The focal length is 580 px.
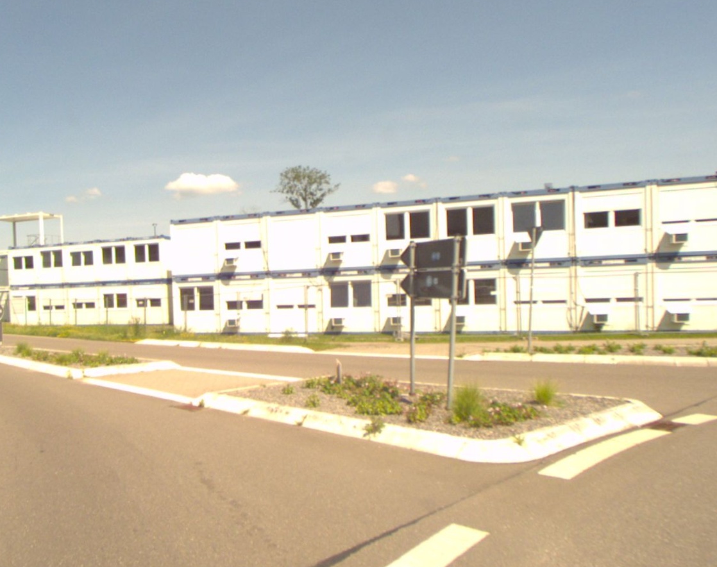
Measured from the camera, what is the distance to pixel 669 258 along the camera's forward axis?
78.4ft

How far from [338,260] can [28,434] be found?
19.2 m

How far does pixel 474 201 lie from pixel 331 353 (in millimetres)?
11117

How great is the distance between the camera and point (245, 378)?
11.8 metres

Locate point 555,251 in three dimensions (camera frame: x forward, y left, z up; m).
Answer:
(24.51, -7.08, 1.20)

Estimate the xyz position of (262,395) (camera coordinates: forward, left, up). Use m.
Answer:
(8.88, 1.54, -1.73)

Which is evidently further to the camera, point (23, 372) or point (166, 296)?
point (166, 296)

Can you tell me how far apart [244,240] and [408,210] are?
733 centimetres

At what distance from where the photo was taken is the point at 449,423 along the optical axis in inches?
269

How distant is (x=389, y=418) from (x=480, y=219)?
2466 cm

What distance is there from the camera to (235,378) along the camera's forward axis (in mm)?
11720

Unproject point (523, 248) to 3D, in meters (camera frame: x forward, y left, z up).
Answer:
(24.29, -5.90, 1.30)

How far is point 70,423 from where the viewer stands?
7.35 meters

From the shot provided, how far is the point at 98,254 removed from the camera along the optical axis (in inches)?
1385

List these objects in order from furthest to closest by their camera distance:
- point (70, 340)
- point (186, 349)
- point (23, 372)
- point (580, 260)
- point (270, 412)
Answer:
point (580, 260) → point (70, 340) → point (186, 349) → point (23, 372) → point (270, 412)

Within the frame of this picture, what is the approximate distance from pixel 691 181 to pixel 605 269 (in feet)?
13.0

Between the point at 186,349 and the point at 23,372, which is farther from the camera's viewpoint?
the point at 186,349

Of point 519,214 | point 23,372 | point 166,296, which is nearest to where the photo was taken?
point 23,372

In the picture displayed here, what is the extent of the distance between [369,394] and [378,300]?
55.3 ft

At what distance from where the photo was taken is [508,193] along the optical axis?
2473cm

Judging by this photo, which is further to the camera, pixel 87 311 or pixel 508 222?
pixel 87 311

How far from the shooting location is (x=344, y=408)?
323 inches

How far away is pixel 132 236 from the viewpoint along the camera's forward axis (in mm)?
34782
